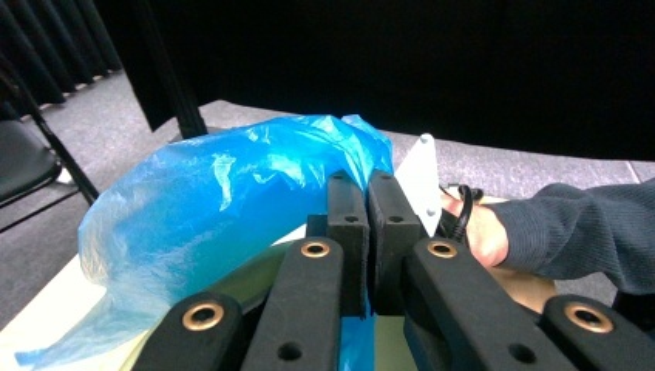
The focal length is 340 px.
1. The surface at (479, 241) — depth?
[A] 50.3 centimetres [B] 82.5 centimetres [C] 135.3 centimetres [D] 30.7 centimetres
D
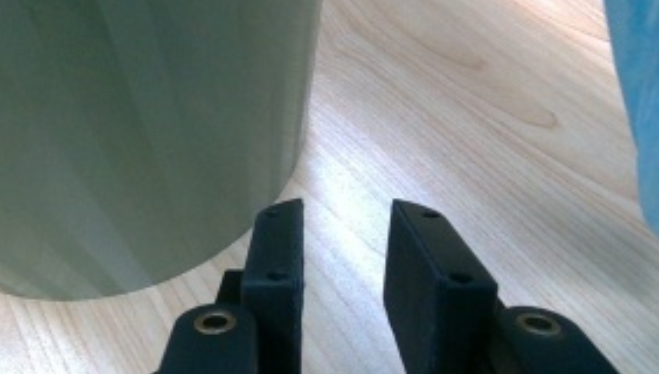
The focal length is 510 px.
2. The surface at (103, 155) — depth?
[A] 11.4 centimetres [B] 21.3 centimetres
A
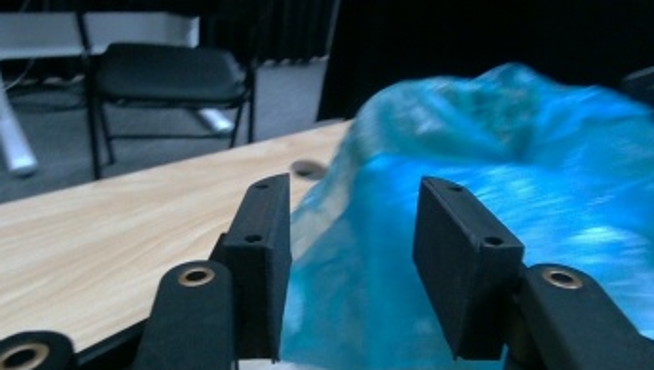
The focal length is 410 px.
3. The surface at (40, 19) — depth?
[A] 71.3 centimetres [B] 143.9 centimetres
B
